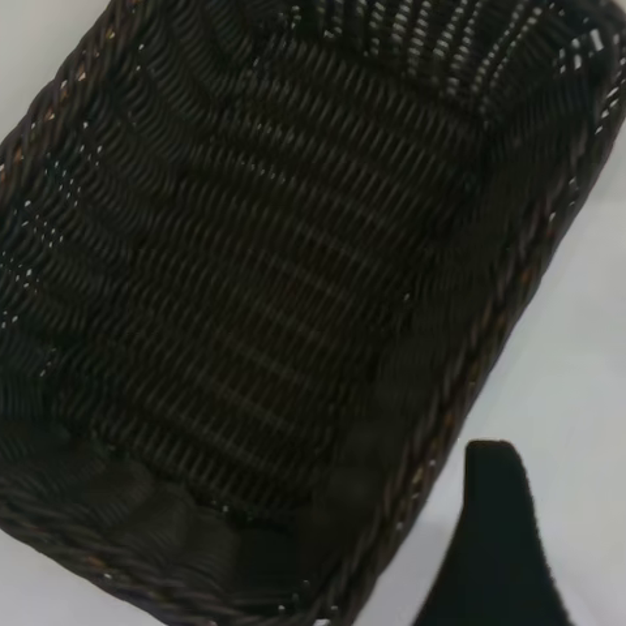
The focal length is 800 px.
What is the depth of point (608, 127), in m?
0.331
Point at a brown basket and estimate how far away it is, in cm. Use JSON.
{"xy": [257, 244], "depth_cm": 40.0}
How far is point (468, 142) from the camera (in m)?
0.420
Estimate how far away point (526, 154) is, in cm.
37.3
